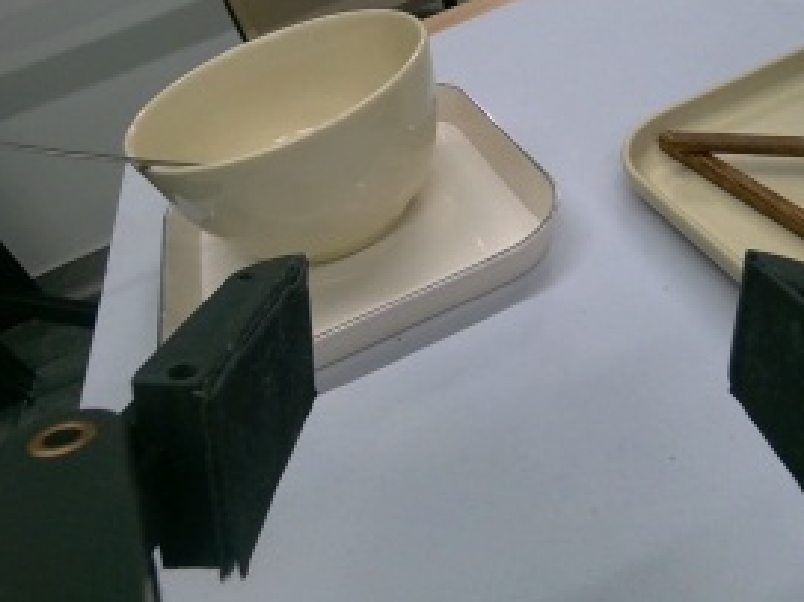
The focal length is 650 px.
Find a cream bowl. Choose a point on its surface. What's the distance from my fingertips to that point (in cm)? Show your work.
Where the fingertips would meet: pixel (513, 300), depth ≈ 11.4 cm
Cream bowl: pixel (289, 188), depth ≈ 21.0 cm
Ahead = object depth - fingertip depth = 21.0 - 11.4 = 9.6 cm
Right of the fingertips ≈ -6.5 cm
Down from the fingertips ≈ -3.0 cm
Total distance = √(ahead² + right² + down²) = √(9.6² + (-6.5)² + (-3.0)²) = 12.0 cm
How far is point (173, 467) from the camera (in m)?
0.069
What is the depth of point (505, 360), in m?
0.201
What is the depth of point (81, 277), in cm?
146.7
